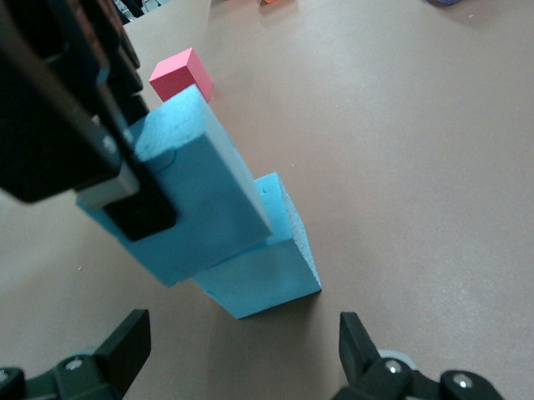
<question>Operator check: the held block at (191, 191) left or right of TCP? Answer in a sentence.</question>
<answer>With the gripper as reference, the held block at (191, 191) sits to the left.</answer>
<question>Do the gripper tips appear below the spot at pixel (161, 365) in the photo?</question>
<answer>No.</answer>
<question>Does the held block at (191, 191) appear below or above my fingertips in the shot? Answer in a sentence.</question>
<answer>In the shot, the held block at (191, 191) is above the fingertips.</answer>
